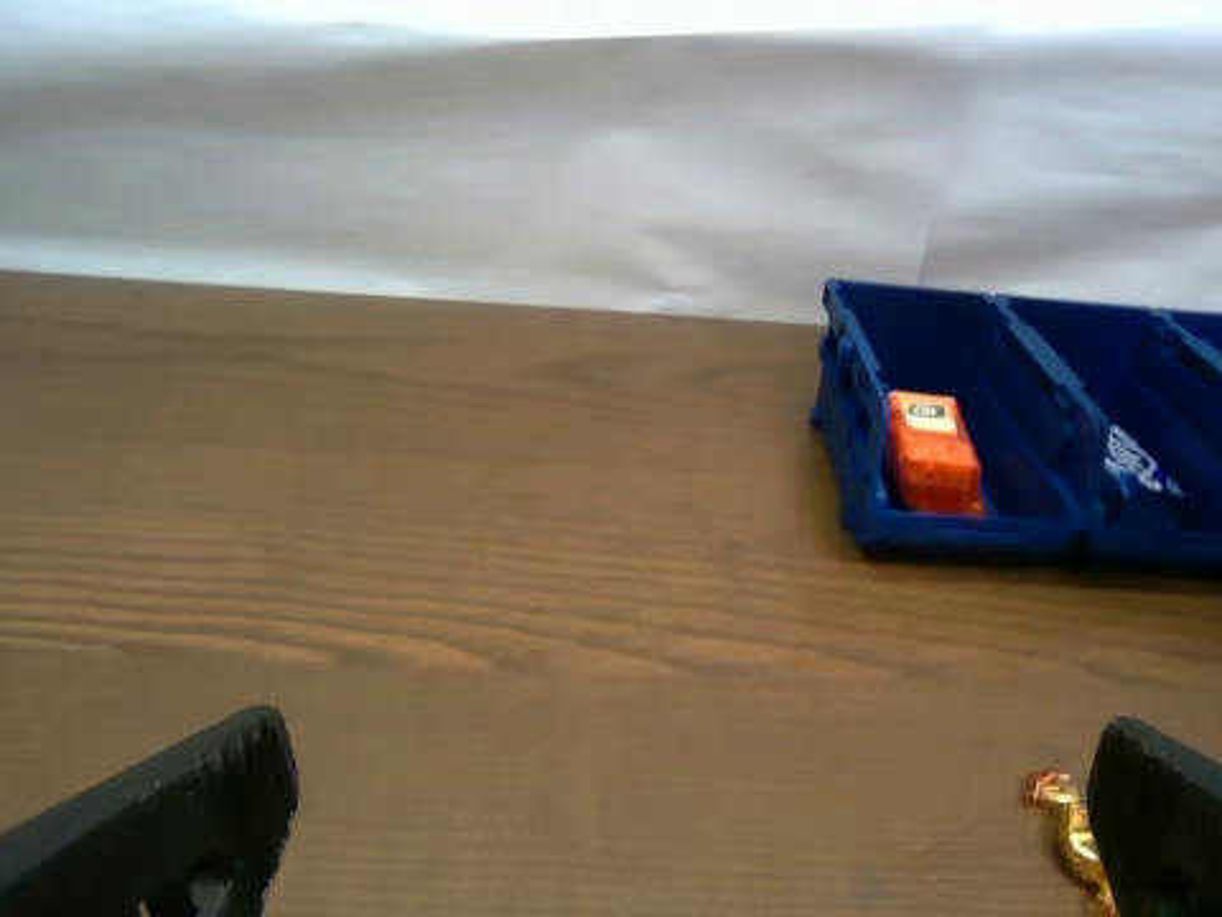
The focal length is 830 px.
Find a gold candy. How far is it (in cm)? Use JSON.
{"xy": [1052, 788], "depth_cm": 28.7}
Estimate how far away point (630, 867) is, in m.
0.26
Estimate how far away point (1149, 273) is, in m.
0.60
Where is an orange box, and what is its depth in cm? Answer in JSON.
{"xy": [933, 449], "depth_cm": 39.7}
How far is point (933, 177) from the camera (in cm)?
56.1
